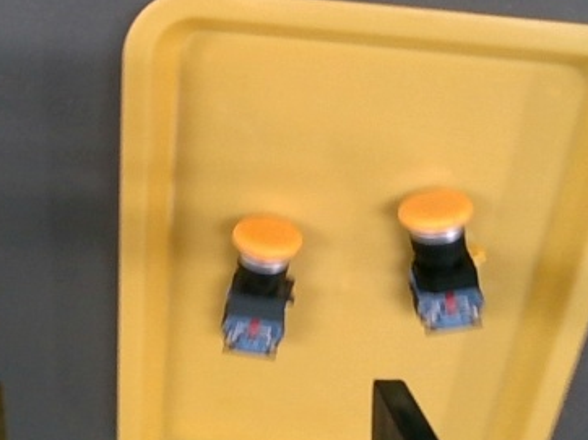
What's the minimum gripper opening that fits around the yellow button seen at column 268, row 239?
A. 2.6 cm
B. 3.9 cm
B

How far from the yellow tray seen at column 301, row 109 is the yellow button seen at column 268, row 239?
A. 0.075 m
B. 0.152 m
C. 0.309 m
A

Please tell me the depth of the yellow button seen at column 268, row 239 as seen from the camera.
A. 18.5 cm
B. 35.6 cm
B

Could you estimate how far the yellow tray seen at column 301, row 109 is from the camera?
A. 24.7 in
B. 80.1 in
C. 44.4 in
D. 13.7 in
D

